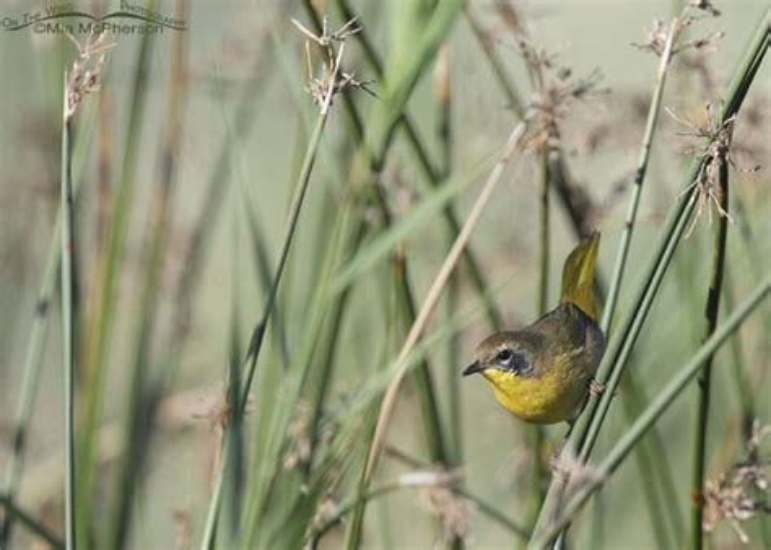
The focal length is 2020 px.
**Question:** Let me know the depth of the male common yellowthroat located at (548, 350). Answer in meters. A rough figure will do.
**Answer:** 0.93 m.

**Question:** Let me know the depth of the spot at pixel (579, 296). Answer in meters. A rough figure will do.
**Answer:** 0.93 m.

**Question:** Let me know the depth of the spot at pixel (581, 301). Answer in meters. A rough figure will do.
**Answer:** 0.93 m.

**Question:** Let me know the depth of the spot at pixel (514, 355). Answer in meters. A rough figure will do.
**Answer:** 0.94 m.

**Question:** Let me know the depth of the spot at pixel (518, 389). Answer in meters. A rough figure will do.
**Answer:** 0.93 m.

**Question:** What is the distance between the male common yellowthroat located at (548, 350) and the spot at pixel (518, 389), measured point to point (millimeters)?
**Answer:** 25 mm.

